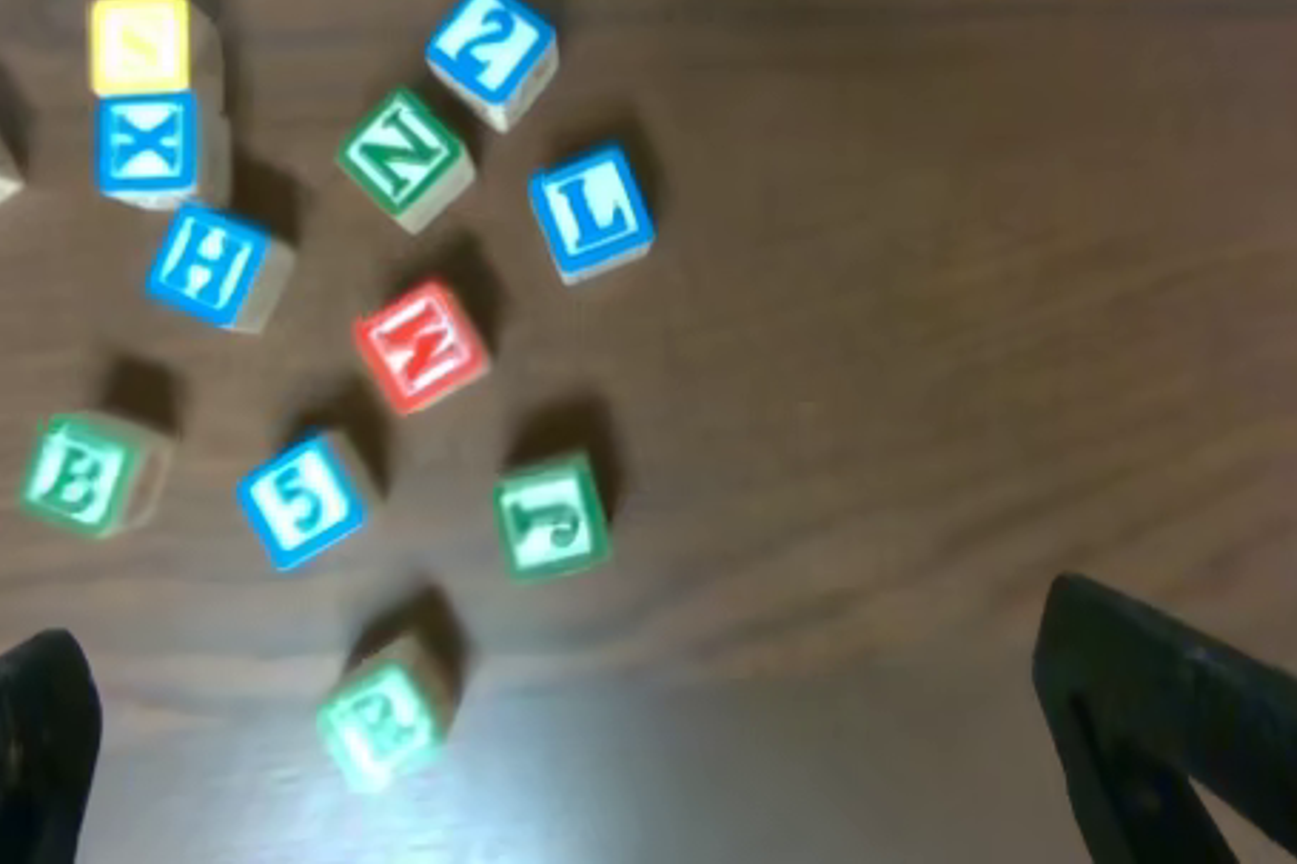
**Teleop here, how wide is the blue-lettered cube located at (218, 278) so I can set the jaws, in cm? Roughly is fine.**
4cm

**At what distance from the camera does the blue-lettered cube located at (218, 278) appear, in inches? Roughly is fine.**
11in

